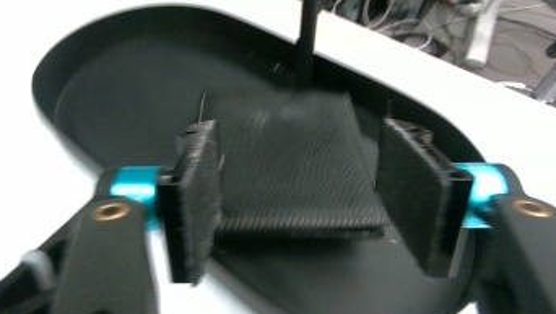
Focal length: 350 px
[request] How far from the camera would you say the tray floor at <114, 95> is? Reply in plain English.
[reply] The distance between the lens and the tray floor at <114, 95> is 25 cm.
[request] What's the depth of the wallet at <293, 160> in this frame? Reply in plain English.
[reply] The estimated depth of the wallet at <293, 160> from the camera is 20 cm.
[request] Note to self: check how much farther the point at <400, 75> is from the camera than the point at <230, 295>. Reply in plain English.
[reply] Compared with the point at <230, 295>, the point at <400, 75> is farther from the lens by 14 cm.
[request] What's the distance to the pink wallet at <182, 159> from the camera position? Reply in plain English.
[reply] The camera can't see the pink wallet from here.
